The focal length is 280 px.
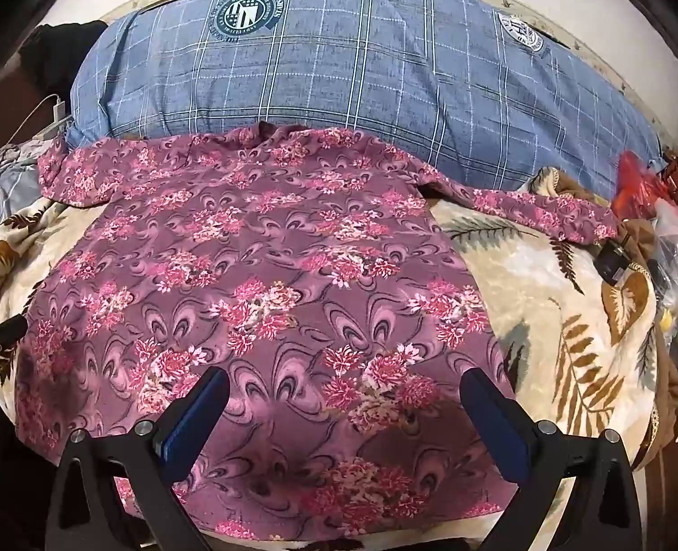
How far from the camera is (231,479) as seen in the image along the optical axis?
11.5cm

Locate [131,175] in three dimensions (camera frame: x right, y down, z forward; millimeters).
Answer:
(-361, -178, 353)

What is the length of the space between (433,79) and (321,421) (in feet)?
1.702

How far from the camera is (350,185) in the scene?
34.0 cm

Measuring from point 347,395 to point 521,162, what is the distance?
0.534m

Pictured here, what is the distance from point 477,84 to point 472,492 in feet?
1.902

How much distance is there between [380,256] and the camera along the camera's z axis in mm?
224

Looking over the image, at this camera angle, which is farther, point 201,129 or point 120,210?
point 201,129

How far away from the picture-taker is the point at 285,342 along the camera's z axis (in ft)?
0.554

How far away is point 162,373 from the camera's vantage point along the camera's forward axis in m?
0.150

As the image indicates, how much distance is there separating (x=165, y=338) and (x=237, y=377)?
0.215 feet

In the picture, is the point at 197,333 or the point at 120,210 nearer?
the point at 197,333

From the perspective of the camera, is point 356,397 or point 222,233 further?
point 222,233

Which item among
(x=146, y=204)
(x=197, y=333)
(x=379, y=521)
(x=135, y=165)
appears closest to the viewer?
(x=379, y=521)

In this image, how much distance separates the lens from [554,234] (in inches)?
13.31

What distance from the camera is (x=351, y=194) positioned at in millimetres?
326

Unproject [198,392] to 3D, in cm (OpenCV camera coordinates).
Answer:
(-5.2, 4.3, 8.5)

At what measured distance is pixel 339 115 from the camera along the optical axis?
41.6 centimetres

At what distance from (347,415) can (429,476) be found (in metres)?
0.067

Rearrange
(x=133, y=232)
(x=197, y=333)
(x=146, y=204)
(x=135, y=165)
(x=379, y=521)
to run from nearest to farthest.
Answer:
(x=379, y=521) → (x=197, y=333) → (x=133, y=232) → (x=146, y=204) → (x=135, y=165)

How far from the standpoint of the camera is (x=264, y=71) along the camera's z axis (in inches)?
14.94

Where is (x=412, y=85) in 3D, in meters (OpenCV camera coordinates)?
(0.124, -0.331, 0.381)

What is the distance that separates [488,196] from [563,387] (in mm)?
297
